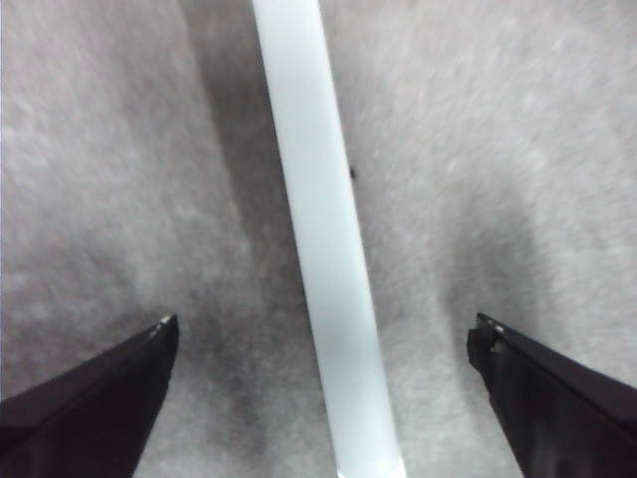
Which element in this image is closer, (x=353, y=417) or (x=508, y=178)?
(x=353, y=417)

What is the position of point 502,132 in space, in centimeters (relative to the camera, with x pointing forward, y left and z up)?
(16.1, -6.2, 3.8)

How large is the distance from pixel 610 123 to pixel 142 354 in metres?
0.17

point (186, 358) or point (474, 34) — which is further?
point (474, 34)

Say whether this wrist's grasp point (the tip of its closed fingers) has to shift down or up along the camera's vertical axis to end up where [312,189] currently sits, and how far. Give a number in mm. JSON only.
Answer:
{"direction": "up", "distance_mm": 41}

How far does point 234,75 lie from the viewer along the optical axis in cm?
15.5

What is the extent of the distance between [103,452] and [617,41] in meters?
0.21

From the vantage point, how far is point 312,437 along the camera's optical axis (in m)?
0.14

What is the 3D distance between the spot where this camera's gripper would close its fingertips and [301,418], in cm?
2.9

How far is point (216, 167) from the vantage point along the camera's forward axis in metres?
0.15

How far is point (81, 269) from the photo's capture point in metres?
0.14

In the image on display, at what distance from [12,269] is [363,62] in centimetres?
13.2

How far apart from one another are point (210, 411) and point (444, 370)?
74 millimetres

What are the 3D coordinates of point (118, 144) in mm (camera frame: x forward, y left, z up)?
(147, 67, 31)

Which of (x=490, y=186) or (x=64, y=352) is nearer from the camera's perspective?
(x=64, y=352)

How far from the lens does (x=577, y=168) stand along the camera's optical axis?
161 mm

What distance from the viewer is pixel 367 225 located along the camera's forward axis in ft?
0.49

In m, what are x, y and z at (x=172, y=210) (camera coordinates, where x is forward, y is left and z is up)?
(0.145, 0.049, 0.009)

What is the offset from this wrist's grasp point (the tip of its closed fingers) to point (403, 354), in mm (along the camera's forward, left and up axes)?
(12, -25, -10)

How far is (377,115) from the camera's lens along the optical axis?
158mm

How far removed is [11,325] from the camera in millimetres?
135

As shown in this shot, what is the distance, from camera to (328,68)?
5.28 inches

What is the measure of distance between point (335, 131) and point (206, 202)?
48 millimetres

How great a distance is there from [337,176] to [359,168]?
2.6 centimetres

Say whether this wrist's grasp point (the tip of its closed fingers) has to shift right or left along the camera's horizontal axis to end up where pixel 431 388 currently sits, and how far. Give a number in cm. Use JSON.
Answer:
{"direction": "right", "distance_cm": 3.3}
